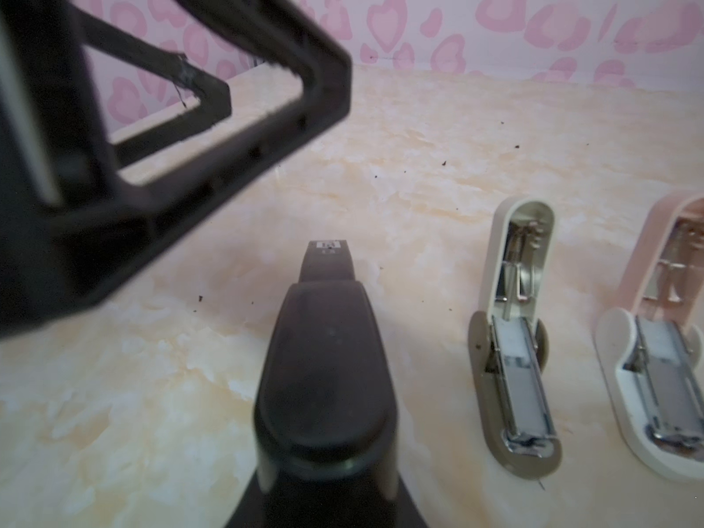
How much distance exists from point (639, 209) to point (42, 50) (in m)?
0.336

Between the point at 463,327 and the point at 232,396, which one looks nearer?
the point at 232,396

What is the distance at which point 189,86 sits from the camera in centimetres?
13.1

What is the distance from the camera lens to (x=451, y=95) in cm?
42.4

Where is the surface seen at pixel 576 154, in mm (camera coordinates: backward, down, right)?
(-307, -98, 213)

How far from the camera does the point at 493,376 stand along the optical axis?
0.147m

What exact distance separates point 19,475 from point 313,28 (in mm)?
209

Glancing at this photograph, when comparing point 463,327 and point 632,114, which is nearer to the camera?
point 463,327

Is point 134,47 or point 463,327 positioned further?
point 463,327

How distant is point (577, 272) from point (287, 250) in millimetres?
194

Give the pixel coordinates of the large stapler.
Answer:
(326, 365)

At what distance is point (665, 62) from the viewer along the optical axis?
1.385 ft

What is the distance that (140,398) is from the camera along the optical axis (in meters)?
0.145

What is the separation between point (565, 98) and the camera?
0.403 metres

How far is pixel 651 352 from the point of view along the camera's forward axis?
14.8 centimetres

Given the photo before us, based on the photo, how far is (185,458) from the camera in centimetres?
12.8

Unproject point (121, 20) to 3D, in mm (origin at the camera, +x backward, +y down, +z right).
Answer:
(-418, -351, -354)

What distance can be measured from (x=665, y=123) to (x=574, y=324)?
1.038 ft
